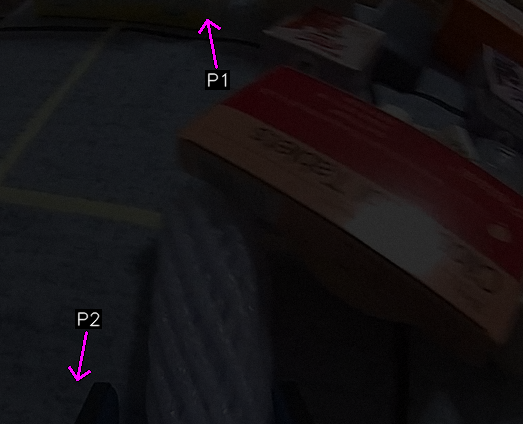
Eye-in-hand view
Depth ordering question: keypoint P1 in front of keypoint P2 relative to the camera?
no

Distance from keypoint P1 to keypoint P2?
22.8 centimetres

